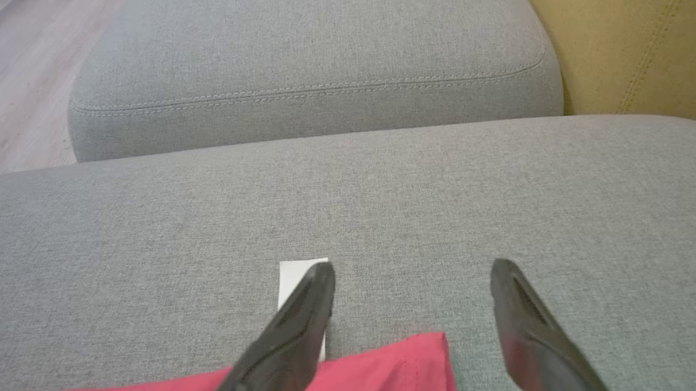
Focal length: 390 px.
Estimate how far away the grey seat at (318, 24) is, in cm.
45.0
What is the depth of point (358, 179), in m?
0.257
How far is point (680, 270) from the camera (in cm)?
20.9
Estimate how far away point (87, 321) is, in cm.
19.0
